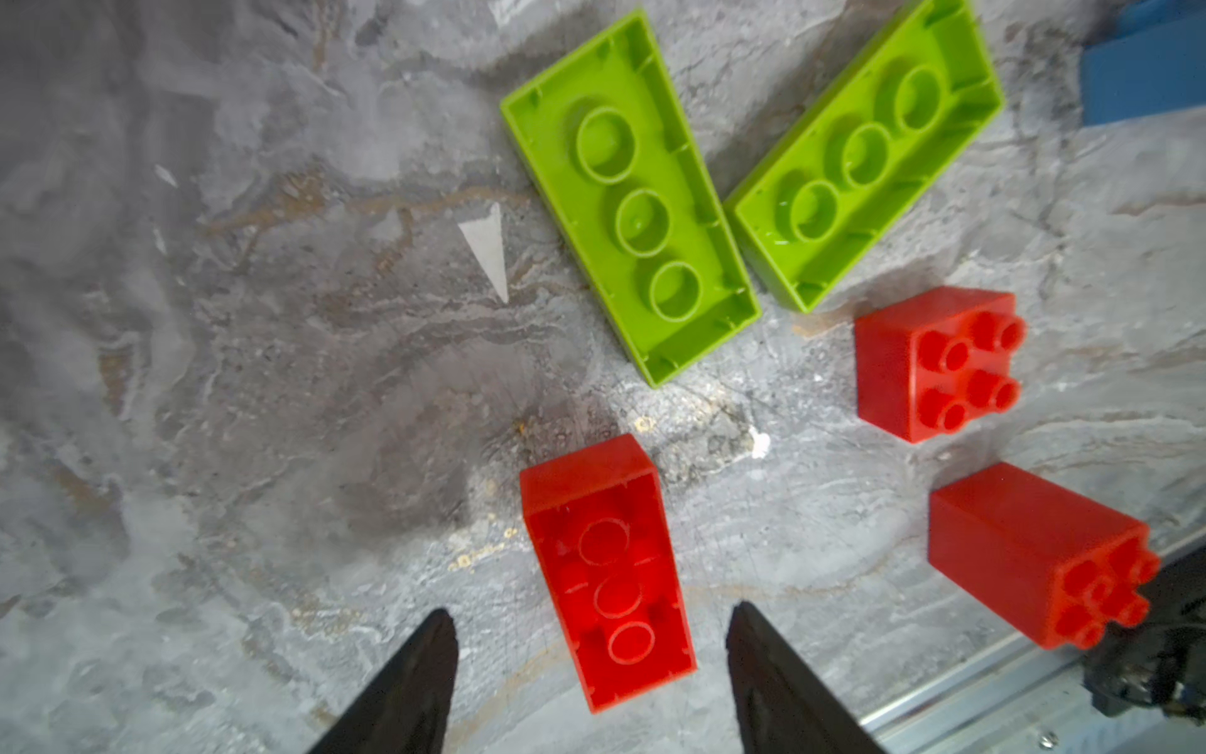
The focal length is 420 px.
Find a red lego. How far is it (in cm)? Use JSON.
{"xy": [588, 493], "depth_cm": 9.9}
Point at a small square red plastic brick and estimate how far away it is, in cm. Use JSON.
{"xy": [936, 347], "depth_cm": 10.5}
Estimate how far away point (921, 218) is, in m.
0.116
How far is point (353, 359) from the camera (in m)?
0.096
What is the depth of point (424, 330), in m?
0.097
